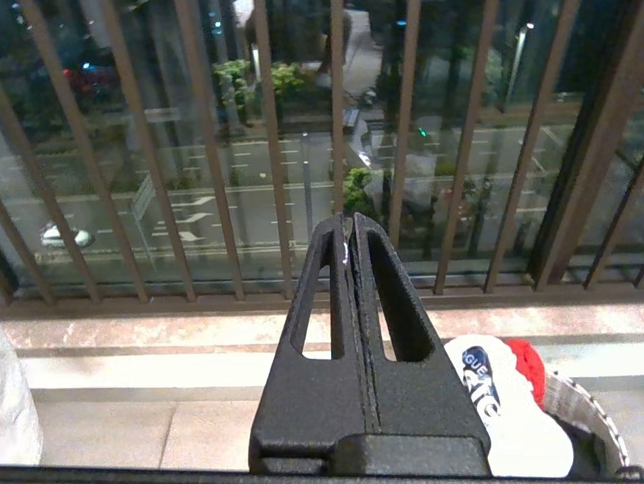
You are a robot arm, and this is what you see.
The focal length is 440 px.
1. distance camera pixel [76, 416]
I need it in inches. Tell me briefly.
The estimated depth of pixel [76, 416] from the camera is 49.5 in.
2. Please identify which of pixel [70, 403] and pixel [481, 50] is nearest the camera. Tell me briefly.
Of the two, pixel [70, 403] and pixel [481, 50], the one nearest the camera is pixel [481, 50].
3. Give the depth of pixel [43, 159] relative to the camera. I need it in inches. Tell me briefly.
The depth of pixel [43, 159] is 36.6 in.
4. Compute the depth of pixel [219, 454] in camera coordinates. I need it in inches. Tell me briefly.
Pixel [219, 454] appears at a camera distance of 45.9 in.
